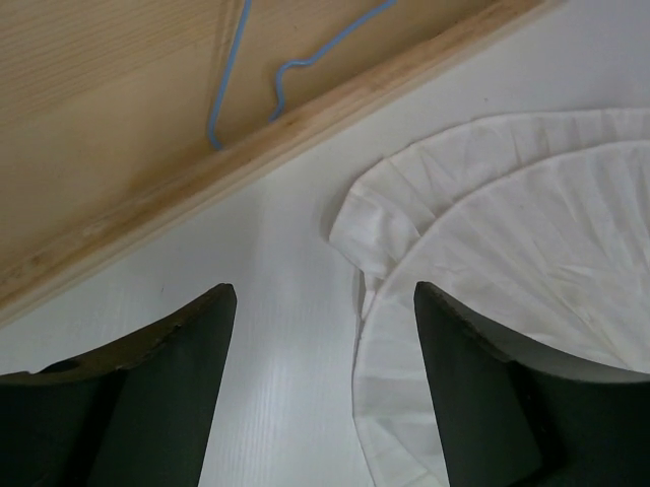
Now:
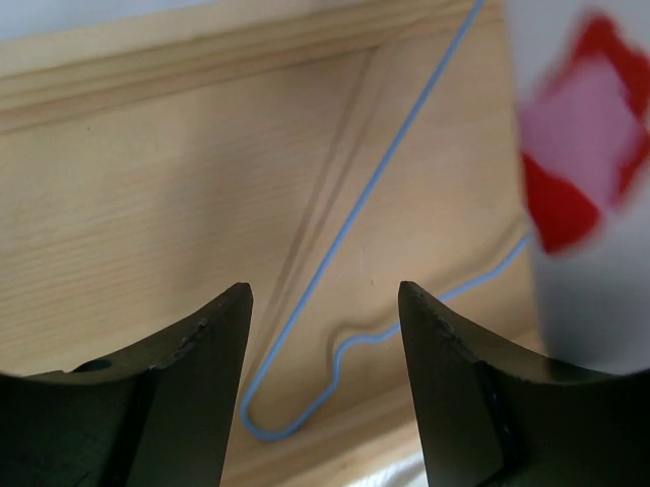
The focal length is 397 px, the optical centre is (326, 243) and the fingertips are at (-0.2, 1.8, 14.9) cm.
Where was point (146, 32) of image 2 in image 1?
out of view
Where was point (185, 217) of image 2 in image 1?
out of view
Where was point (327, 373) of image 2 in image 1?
[273, 101]
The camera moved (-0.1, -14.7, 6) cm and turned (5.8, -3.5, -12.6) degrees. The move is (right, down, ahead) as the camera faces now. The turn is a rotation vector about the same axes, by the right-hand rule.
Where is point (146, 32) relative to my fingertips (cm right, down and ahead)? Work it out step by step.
Same point in image 1: out of view, so can't triangulate
Estimated depth ≈ 18.6 cm
Right of the camera = (x - centre x) × depth / focal length = (146 - 326) × 18.6 / 397 = -8.4 cm
Down from the camera = (y - centre y) × depth / focal length = (32 - 243) × 18.6 / 397 = -9.9 cm
From the fingertips = (right, down, depth) - fingertips = (-8.4, -9.9, 18.6) - (-0.2, 1.8, 14.9) = (-8.2, -11.7, 3.7) cm
Between the fingers? no
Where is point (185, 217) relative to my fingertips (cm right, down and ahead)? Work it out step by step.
Same point in image 1: out of view, so can't triangulate
Estimated depth ≈ 22.1 cm
Right of the camera = (x - centre x) × depth / focal length = (185 - 326) × 22.1 / 397 = -7.8 cm
Down from the camera = (y - centre y) × depth / focal length = (217 - 243) × 22.1 / 397 = -1.4 cm
From the fingertips = (right, down, depth) - fingertips = (-7.8, -1.4, 22.1) - (-0.2, 1.8, 14.9) = (-7.6, -3.2, 7.2) cm
Between the fingers? no
